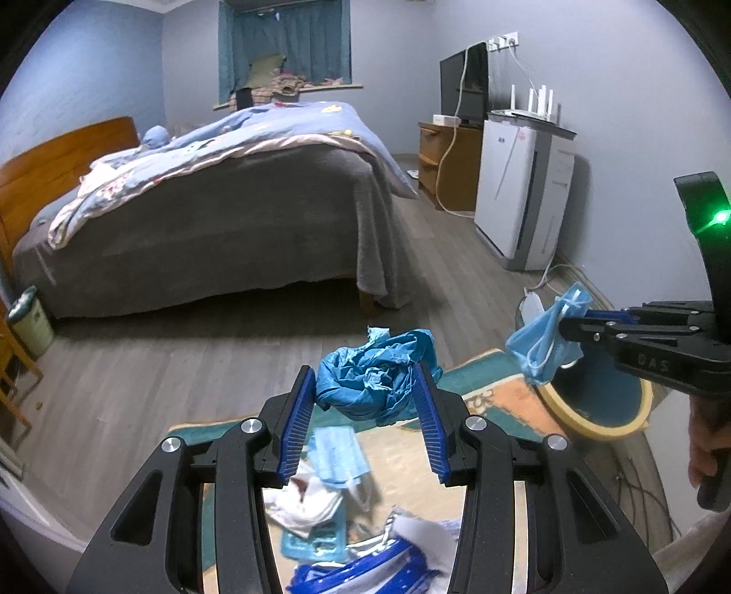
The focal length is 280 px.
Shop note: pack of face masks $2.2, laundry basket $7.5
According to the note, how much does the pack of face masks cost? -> It costs $2.2
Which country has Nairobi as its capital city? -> Nairobi is the capital of Kenya.
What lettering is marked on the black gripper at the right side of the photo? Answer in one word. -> DAS
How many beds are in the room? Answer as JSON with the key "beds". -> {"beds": 1}
How far is the spot at (357, 183) to the folded blue face mask located at (544, 345)? Use a full sentence. -> The folded blue face mask located at (544, 345) lies at a distance from the spot at (357, 183) of about 507 mm.
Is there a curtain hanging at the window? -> Yes, there is.
